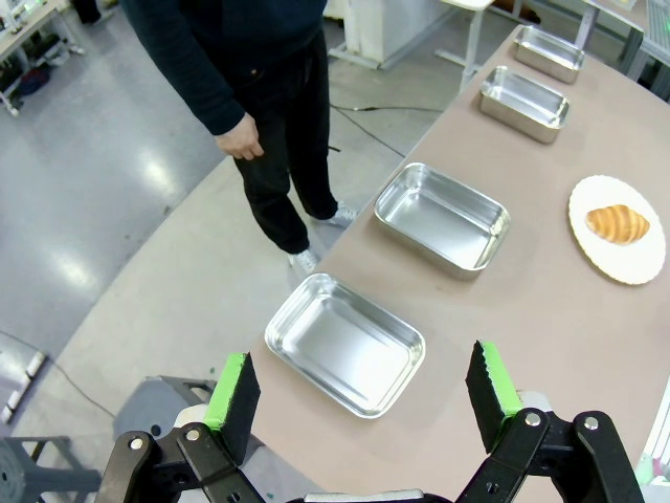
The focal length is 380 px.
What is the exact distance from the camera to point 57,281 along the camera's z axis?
5.460ft

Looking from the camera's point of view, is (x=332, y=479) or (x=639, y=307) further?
(x=639, y=307)

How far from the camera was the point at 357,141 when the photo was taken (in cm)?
185.7

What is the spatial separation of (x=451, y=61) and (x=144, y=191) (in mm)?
1996

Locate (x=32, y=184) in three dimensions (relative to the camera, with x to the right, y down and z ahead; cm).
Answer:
(-212.2, -50.6, 203.5)

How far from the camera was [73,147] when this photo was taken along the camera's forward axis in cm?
214.2

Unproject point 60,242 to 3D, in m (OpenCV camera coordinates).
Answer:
(-1.576, -0.083, 1.780)

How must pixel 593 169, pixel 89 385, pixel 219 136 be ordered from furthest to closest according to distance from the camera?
1. pixel 89 385
2. pixel 219 136
3. pixel 593 169

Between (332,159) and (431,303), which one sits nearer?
(431,303)

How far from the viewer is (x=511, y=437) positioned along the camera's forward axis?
82 millimetres

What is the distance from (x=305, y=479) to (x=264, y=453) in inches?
7.13

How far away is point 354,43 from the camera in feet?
6.786

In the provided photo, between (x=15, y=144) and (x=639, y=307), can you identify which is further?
(x=15, y=144)

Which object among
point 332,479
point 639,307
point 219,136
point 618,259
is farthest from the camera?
point 219,136

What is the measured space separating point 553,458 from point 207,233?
5.769 ft

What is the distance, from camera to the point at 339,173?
1774mm

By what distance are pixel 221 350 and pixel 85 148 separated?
5.857 feet

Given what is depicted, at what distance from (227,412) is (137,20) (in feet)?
2.027

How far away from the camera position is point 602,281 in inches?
20.22

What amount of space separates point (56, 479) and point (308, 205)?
149.7 centimetres

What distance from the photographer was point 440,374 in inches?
19.02

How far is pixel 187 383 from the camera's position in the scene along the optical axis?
3.780ft

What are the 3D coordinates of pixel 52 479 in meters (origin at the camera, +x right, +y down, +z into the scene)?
(-1.051, 0.826, 0.950)
